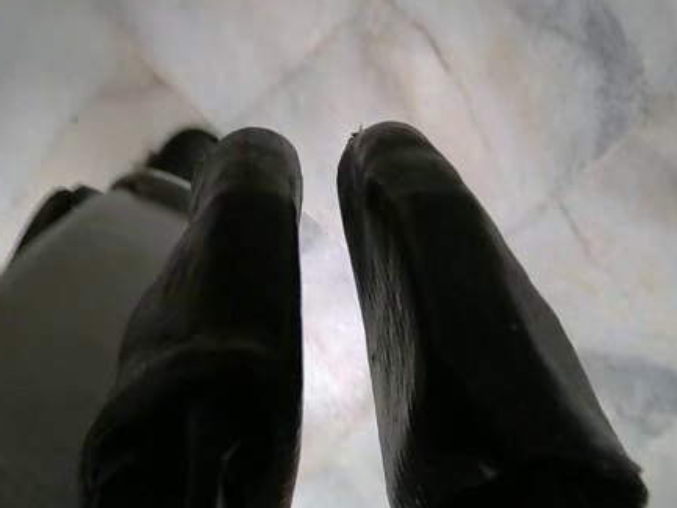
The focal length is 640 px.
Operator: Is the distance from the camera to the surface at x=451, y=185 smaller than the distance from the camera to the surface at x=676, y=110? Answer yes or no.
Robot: Yes
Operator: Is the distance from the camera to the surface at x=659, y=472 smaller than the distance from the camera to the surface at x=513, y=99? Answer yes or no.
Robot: No
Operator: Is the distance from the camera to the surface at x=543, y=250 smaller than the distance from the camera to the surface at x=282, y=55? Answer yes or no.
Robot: No
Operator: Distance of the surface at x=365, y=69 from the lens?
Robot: 0.597 m
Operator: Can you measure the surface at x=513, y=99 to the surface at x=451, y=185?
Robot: 0.590 m
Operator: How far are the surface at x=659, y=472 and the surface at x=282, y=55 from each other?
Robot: 0.637 m
